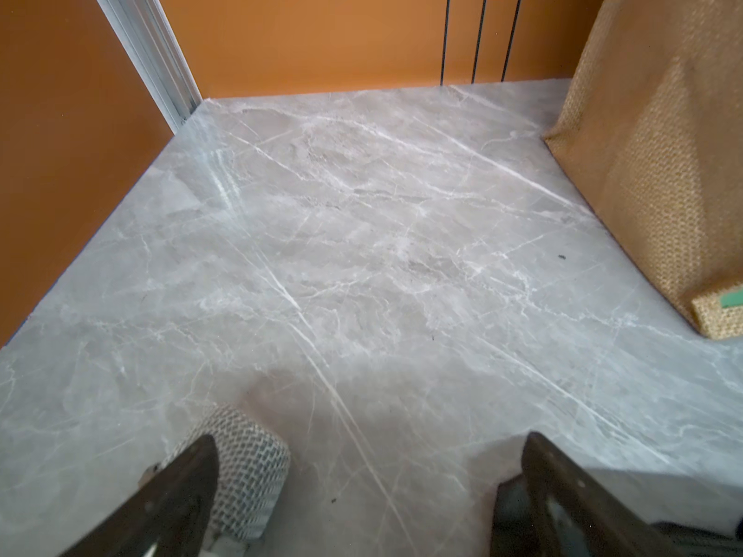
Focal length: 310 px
> Aligning with the canvas bag seen at (686, 140). Lateral correction? Vertical correction? A rough figure will do.
right by 16cm, up by 7cm
> Distance of the canvas bag seen at (686, 140) from the lens? A rough figure will do.
16cm
